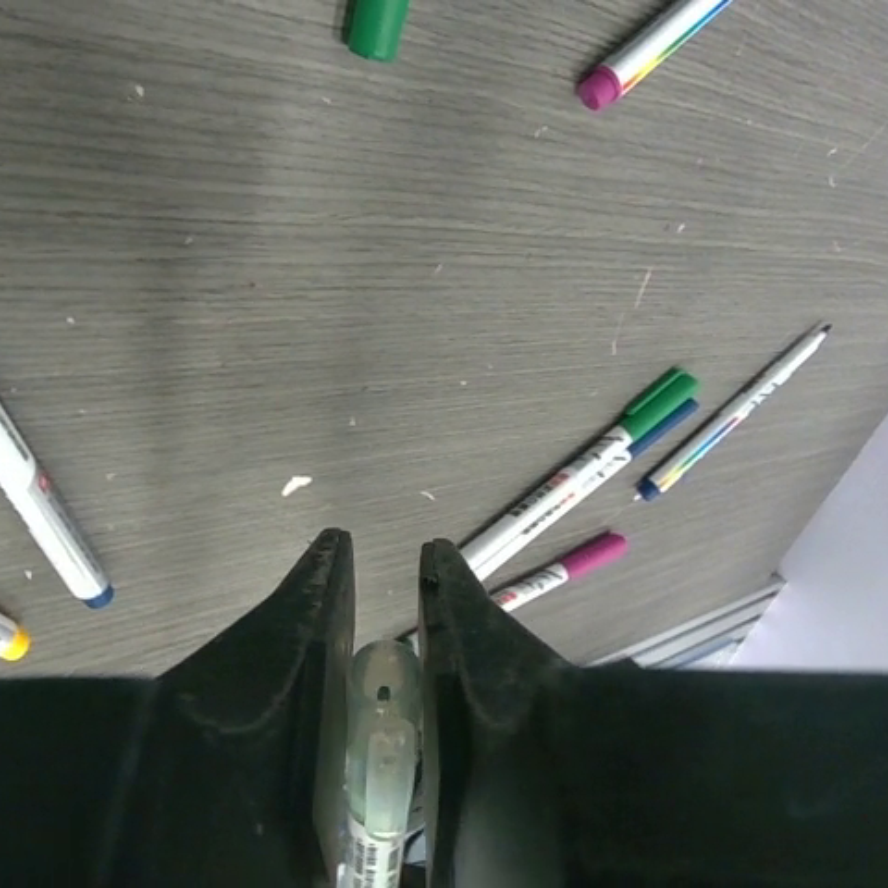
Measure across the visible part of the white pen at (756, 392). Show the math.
Physical size ≈ 13.9 cm
Edges: (637, 501), (829, 327)
Apparent size = √((829 − 637)² + (501 − 327)²) = 259 px
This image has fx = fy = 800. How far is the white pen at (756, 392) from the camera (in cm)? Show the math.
Distance = focal length × physical size / apparent size = 800 × 13.9 / 259 = 42.9 cm
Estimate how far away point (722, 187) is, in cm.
29.6
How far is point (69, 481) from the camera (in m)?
0.209
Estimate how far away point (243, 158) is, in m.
0.182
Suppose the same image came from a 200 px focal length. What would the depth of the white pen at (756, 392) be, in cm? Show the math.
Distance = focal length × physical size / apparent size = 200 × 13.9 / 259 = 10.7 cm
